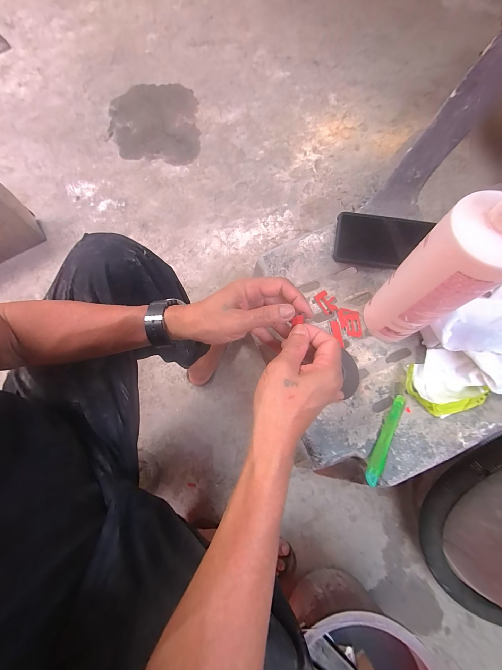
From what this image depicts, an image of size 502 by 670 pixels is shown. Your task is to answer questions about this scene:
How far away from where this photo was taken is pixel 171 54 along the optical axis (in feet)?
3.930

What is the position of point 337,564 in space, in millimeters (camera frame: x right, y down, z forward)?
(200, 534, 626)

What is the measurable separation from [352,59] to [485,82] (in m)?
1.287

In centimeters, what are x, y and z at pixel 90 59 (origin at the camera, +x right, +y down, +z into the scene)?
(-73.7, -126.1, 120.4)

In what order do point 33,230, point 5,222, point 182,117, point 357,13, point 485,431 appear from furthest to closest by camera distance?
point 357,13, point 182,117, point 33,230, point 5,222, point 485,431

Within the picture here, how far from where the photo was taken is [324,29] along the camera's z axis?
3.978 feet

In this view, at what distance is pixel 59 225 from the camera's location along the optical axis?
0.931 m

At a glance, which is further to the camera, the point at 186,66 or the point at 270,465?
the point at 186,66

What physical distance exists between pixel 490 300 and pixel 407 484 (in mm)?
519

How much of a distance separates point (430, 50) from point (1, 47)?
1940 mm

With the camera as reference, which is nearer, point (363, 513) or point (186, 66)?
point (363, 513)

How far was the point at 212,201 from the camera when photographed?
97.3cm

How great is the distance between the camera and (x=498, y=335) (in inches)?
13.29

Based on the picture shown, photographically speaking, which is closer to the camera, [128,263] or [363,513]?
[128,263]

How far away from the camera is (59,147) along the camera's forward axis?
1097 mm

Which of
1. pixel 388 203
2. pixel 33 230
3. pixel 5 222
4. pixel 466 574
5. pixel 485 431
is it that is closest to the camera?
pixel 485 431

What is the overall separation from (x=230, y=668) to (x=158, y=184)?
118.8 cm

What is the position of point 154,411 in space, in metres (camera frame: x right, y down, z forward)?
(-0.274, 0.216, 0.754)

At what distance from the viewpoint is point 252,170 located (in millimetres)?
991

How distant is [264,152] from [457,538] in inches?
48.89

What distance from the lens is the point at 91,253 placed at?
34.8 centimetres

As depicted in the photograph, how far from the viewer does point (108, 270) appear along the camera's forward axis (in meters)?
0.343

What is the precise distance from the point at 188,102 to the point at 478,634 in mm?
1877
